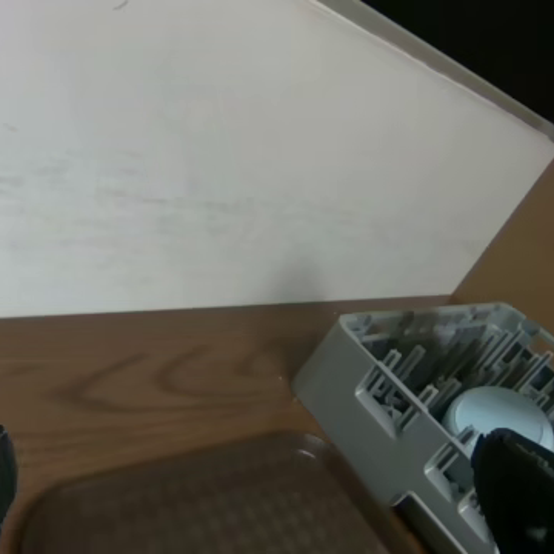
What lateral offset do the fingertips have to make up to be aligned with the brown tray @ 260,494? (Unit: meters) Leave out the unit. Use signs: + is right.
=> +0.013
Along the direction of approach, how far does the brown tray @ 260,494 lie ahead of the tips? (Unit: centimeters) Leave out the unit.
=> 23.2
